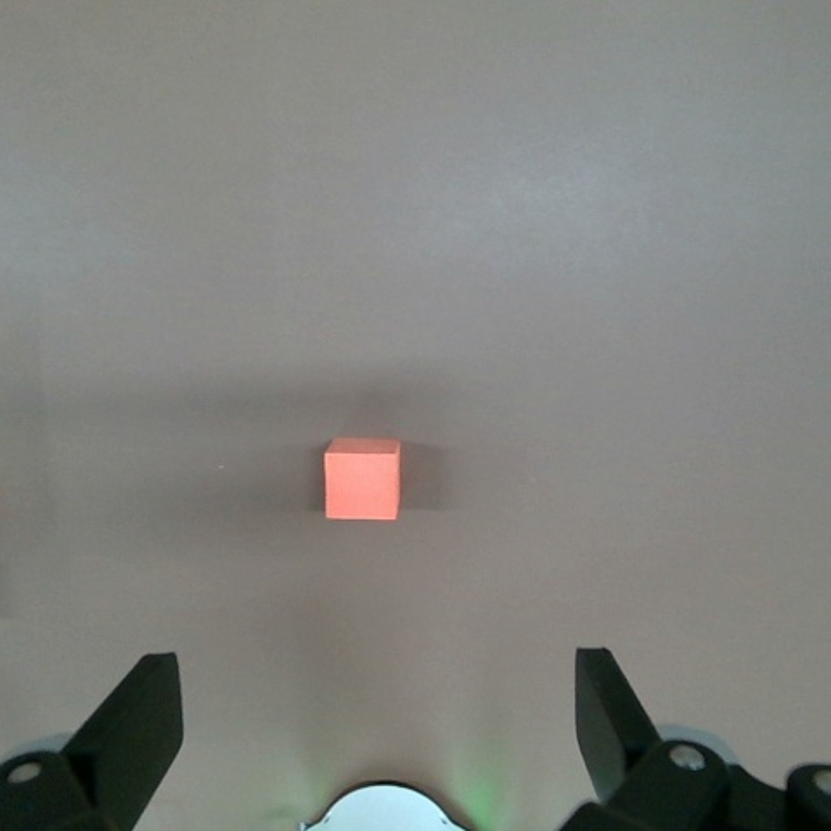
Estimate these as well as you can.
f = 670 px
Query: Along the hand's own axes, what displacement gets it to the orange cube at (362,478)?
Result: left by 3.8 centimeters, down by 4.1 centimeters and forward by 41.7 centimeters
